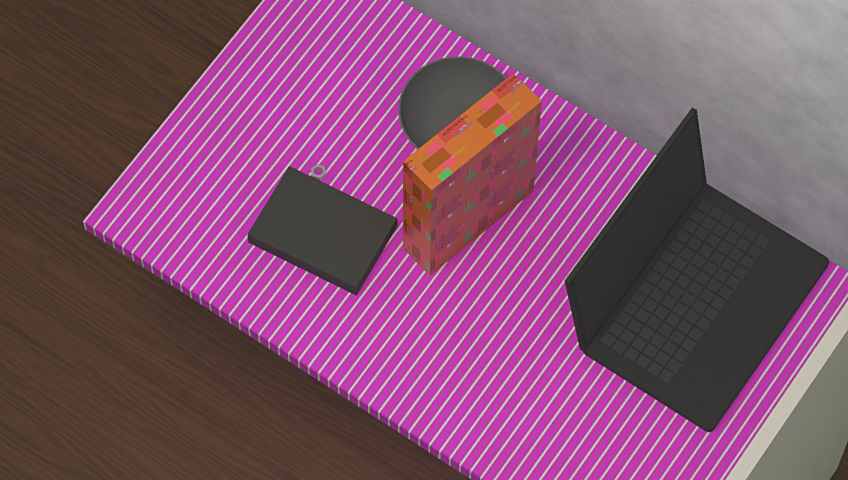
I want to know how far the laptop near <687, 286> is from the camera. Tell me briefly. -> It's about 13.4 ft away.
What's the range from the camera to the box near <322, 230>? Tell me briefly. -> 13.4 ft or so.
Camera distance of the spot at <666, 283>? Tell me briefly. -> Around 13.4 ft.
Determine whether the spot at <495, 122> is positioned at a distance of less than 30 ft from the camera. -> yep
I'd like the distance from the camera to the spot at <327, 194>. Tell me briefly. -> About 13.5 ft.
